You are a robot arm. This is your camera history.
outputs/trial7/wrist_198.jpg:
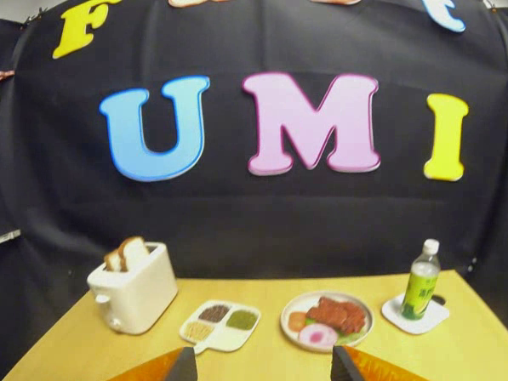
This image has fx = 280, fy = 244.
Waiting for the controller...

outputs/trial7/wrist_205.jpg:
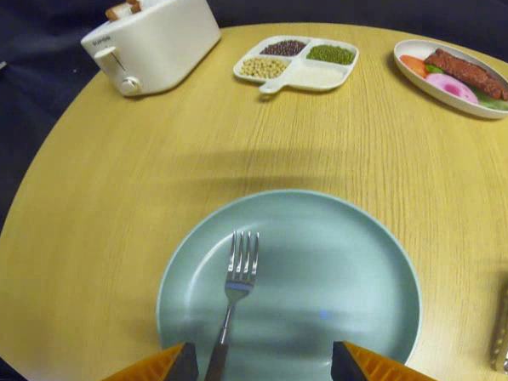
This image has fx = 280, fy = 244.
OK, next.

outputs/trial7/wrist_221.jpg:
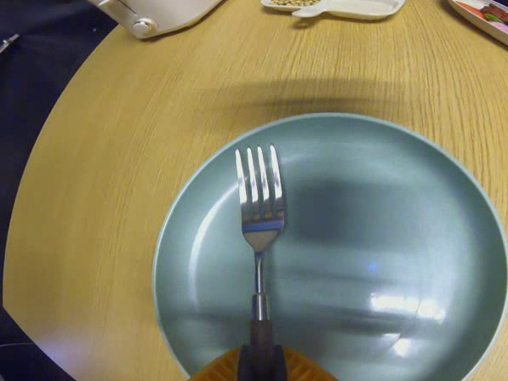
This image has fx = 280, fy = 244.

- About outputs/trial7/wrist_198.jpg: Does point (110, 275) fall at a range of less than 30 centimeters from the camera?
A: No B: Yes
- A
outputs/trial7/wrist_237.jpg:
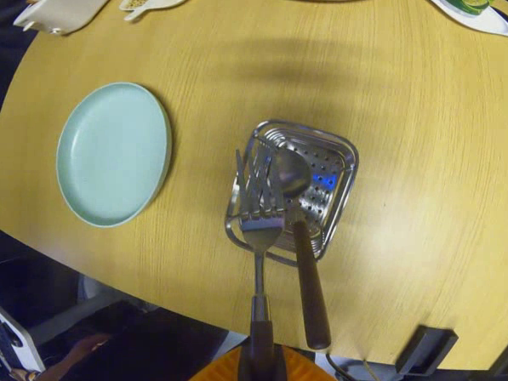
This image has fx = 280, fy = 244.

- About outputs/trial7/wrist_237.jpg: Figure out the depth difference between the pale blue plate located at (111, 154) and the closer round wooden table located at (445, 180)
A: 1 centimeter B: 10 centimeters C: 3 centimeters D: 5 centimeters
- B
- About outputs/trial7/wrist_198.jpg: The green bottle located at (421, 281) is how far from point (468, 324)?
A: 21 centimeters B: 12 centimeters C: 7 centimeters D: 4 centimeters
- A
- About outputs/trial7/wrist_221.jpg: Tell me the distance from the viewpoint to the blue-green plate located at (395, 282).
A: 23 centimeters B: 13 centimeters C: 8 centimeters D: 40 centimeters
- B
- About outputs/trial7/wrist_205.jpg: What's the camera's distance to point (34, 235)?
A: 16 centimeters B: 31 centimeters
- B
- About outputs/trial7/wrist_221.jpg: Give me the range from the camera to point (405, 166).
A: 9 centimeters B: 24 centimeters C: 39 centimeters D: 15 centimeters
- D
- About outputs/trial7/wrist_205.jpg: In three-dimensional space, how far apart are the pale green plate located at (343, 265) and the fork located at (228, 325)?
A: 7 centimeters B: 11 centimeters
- B
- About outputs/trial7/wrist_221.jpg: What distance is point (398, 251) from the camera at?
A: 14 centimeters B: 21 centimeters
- A
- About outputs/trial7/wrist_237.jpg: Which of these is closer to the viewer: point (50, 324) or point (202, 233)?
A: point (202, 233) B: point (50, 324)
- A
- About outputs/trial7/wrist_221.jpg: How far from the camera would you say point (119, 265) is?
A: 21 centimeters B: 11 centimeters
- A
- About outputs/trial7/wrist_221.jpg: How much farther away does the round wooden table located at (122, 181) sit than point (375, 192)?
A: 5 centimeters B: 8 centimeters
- B
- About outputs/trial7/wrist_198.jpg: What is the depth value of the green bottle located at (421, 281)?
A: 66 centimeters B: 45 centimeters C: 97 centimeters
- B
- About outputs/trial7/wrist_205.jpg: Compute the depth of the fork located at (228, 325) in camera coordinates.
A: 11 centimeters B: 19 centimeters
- B
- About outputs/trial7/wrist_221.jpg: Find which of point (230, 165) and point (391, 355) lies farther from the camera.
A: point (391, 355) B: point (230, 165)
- B
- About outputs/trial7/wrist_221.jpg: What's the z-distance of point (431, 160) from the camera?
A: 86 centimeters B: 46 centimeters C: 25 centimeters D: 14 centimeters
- D
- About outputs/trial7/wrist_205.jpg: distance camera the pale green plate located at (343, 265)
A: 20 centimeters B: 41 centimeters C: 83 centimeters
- A
